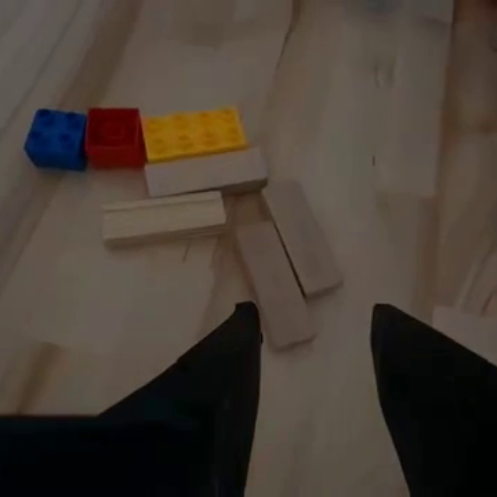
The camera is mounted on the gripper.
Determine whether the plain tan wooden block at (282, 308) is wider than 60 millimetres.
No.
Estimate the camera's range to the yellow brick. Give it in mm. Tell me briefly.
Looks like 289 millimetres.
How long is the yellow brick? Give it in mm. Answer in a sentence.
It's 62 millimetres long.
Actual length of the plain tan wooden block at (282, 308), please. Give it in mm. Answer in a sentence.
I'd guess 75 millimetres.
